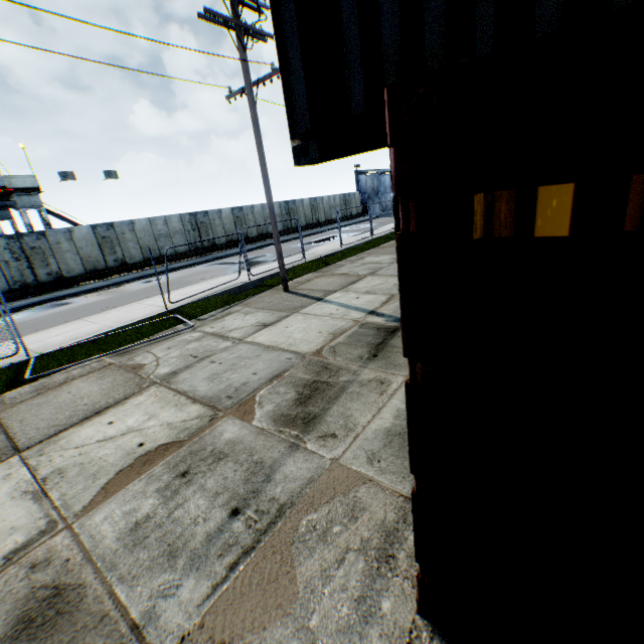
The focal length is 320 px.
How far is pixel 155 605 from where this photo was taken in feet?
8.04

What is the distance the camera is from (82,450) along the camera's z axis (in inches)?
172

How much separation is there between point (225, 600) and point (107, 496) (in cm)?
199

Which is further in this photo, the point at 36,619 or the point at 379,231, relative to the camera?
the point at 379,231

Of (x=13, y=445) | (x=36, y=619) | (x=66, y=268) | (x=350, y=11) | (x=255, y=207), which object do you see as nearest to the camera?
(x=350, y=11)

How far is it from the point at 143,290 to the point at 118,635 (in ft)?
54.1

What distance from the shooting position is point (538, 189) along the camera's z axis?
103 centimetres

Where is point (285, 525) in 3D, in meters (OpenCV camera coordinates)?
(-0.33, 1.85, 2.92)

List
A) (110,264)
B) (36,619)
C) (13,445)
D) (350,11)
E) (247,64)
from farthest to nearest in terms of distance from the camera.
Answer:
(110,264) > (247,64) > (13,445) > (36,619) > (350,11)

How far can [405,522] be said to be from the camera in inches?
110

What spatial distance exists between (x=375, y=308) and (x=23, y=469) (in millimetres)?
6944

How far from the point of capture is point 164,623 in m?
2.33

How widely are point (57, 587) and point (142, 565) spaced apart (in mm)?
678

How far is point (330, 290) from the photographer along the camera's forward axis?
10445 millimetres

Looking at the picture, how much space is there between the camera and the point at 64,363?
302 inches

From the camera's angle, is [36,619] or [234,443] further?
[234,443]

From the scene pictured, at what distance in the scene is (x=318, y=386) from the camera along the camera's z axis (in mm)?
5043

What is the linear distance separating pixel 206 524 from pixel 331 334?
4442 millimetres

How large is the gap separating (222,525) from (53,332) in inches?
423

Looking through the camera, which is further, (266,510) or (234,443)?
(234,443)

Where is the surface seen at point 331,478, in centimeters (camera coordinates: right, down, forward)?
(10, 162, 334)

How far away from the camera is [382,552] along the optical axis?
8.45ft

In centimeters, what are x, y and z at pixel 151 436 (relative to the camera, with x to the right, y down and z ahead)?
(-236, 158, 445)
